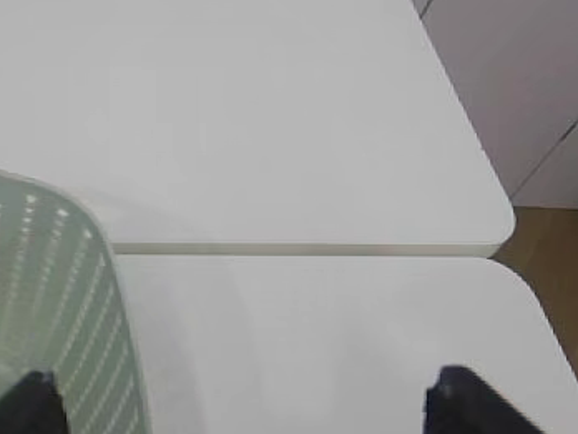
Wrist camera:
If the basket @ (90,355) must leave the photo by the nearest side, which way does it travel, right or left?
left
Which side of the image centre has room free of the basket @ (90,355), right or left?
right
